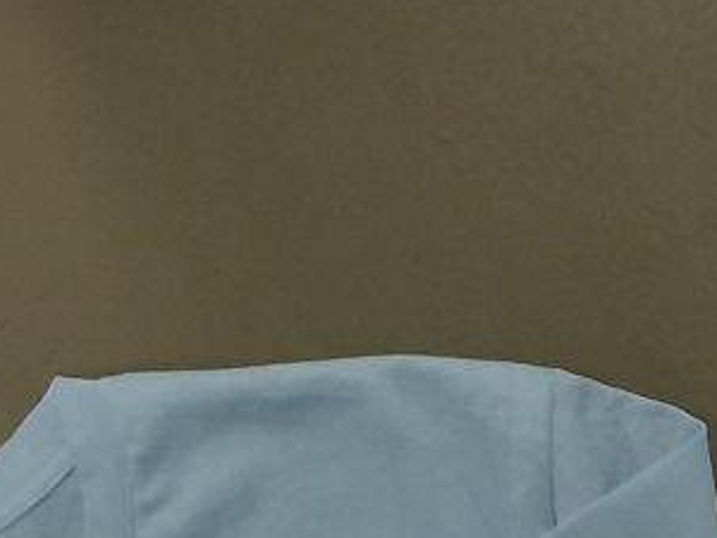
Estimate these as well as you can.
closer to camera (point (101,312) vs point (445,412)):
point (445,412)
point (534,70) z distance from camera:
32 cm
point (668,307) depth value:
30 cm
